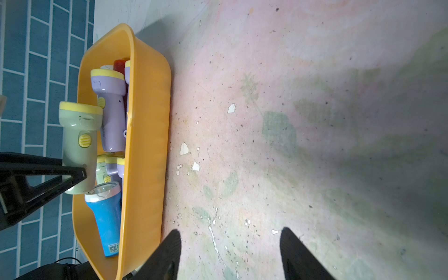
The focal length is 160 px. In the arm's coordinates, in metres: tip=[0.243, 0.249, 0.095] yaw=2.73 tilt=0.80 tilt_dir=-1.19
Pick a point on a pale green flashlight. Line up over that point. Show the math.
Pale green flashlight: at (77, 145)
Spot straight below the gripper: (275, 202)
Gap right in the image ~ -0.240 m
Gap up in the image ~ 0.057 m
Image right, in the arm's axes = (cos(yaw), sin(yaw)) = (cos(2.73), sin(2.73)) = (-0.916, 0.400)
Image up, in the arm's axes = (-sin(yaw), cos(yaw)) = (-0.400, -0.916)
Move = gap right * image right + gap up * image up = -0.240 * (-0.916, 0.400) + 0.057 * (-0.400, -0.916) = (0.197, -0.148) m
Target = tip + move = (0.243, 0.249) + (0.197, -0.148) = (0.440, 0.101) m
Length of the move = sqrt(0.197**2 + (-0.148)**2) = 0.246 m
Already lined up (within 0.02 m)? 0.246 >= 0.02, so no
